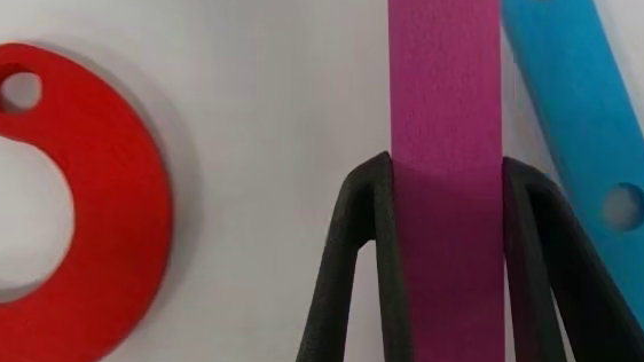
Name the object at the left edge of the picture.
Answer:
A red, curved flat piece
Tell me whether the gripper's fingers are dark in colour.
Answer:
Yes, the gripper's fingers are dark.
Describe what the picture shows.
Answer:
A black gripper is around a magenta strip over a white surface, with a red curved piece on the left and a blue strip with a hole on the right.
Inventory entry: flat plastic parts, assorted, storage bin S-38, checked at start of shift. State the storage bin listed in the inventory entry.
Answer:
The storage bin listed is S-38.
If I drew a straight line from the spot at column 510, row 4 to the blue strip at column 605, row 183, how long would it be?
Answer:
4.2 centimetres.
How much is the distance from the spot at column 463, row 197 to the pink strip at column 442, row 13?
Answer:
3.0 centimetres.
